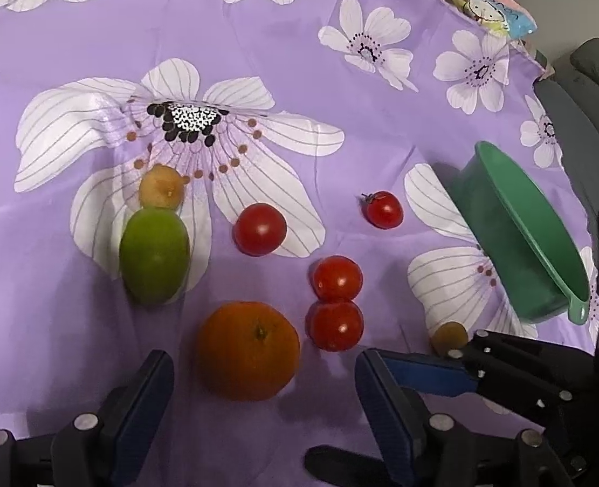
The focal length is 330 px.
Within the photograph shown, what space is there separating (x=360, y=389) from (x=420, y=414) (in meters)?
0.032

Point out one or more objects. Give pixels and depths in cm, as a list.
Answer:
- orange (248, 351): 11.5 cm
- small tan fruit (161, 187): 16.0 cm
- green lime (154, 256): 12.8 cm
- stemmed tomato (383, 209): 24.3 cm
- green bowl (533, 221): 35.8 cm

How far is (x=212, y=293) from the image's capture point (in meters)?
0.160

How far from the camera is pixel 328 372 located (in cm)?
16.2

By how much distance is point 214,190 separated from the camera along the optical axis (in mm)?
200

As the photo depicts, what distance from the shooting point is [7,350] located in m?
0.084

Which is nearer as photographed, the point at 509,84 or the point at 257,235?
the point at 257,235

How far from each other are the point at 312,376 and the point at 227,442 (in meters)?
0.055

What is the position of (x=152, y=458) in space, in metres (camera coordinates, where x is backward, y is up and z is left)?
(-0.096, -0.081, 0.054)

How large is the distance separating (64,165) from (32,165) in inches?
1.04

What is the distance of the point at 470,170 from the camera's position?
0.926 ft

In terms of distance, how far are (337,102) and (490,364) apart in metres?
0.308

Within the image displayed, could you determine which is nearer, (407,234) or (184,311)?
(184,311)

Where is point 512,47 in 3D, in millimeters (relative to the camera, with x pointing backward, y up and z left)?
(-582, 490, -532)

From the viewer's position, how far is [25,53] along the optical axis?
0.190 metres

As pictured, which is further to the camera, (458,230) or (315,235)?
(458,230)

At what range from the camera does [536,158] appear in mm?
684

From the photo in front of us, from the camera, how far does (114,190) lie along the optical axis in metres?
0.153
